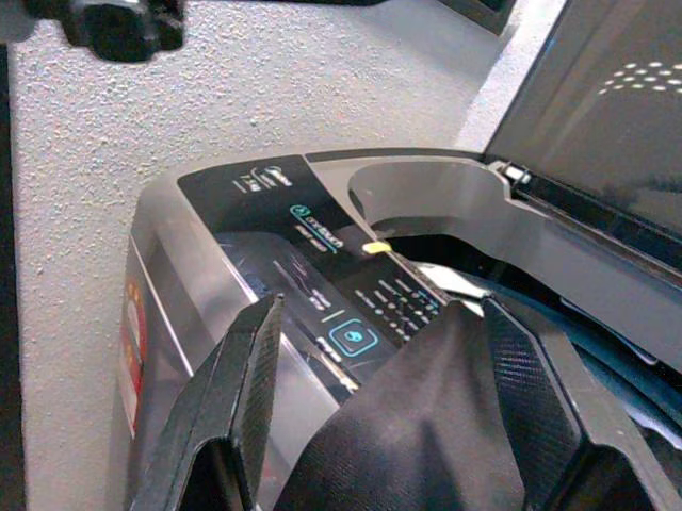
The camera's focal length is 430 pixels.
Give me the depth of the control panel at (342, 294).
Answer: 199mm
Compute the depth of the surface at (196, 396) in camera coordinates.
Answer: 75mm
Looking at this photo, is the surface at (254, 289) farther from the camera than the surface at (378, 182)?
Answer: no
